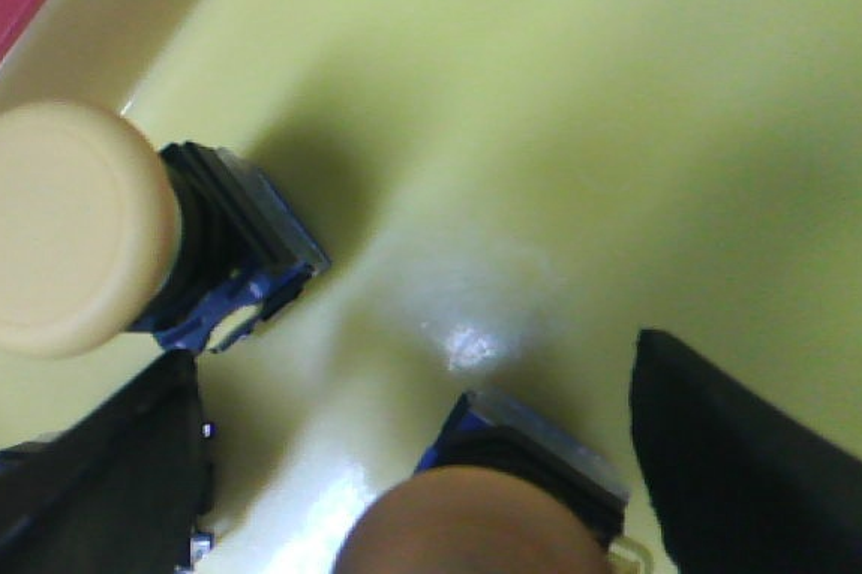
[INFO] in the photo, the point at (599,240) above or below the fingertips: Above.
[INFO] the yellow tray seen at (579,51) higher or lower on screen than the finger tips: Higher.
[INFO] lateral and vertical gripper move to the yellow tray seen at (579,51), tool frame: Right 3.6 cm / up 4.2 cm.
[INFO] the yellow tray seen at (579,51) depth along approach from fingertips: 7.5 cm.
